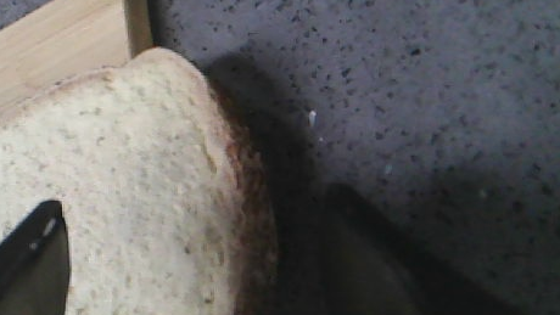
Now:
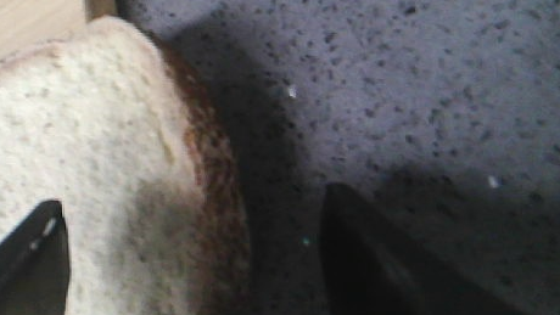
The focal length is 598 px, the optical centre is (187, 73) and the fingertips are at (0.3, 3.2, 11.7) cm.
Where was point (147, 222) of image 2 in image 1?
[191, 220]
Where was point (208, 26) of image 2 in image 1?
[237, 59]
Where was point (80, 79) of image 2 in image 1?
[132, 100]
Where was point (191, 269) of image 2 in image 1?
[231, 259]
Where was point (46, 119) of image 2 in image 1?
[99, 134]
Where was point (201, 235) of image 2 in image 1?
[240, 230]
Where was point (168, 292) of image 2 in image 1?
[210, 279]
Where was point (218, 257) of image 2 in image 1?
[254, 249]
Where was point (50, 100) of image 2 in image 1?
[103, 117]
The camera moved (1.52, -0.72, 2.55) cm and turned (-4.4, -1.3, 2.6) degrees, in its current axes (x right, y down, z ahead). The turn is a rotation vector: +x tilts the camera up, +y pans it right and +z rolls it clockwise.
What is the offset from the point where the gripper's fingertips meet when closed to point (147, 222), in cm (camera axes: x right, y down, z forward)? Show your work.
Same point in image 1: (191, 220)
Lens distortion: small
Corrected for the turn = (191, 220) rotated by (4.4, 1.3, -2.6) degrees = (210, 172)
Disparity in x = 210 − 147 = 63 px
Pixels from centre = 210 − 187 = 23 px
Depth = (focal length × move right − pixels from centre × move ahead) / disparity = (598 × 1.52 − 23 × 2.55) / 63 = (908.96 − 58.65) / 63 = 850.31 / 63 = 13.5 cm
Right of the camera = (x − centre x) × depth / focal length = (147 − 187) × 13.5 / 598 = -0.9 cm
Down from the camera = (y − centre y) × depth / focal length = (222 − 73) × 13.5 / 598 = 3.4 cm
Offset = (right, down, depth) − fingertips = (-0.9, 3.4, 13.5) − (0.3, 3.2, 11.7) = (-1.2, 0.2, 1.8) cm
Between the fingers? no
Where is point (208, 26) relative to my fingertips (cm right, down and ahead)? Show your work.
Same point in image 1: (237, 59)
Lens distortion: small
Corrected for the turn = (237, 59) rotated by (4.4, 1.3, -2.6) degrees = (249, 10)
Disparity in x = 249 − 208 = 41 px
Pixels from centre = 249 − 187 = 62 px
Depth = (focal length × move right − pixels from centre × move ahead) / disparity = (598 × 1.52 − 62 × 2.55) / 41 = (908.96 − 158.1) / 41 = 750.86 / 41 = 18.3 cm
Right of the camera = (x − centre x) × depth / focal length = (208 − 187) × 18.3 / 598 = 0.6 cm
Down from the camera = (y − centre y) × depth / focal length = (26 − 73) × 18.3 / 598 = -1.4 cm
Offset = (right, down, depth) − fingertips = (0.6, -1.4, 18.3) − (0.3, 3.2, 11.7) = (0.3, -4.6, 6.6) cm
Between the fingers? no
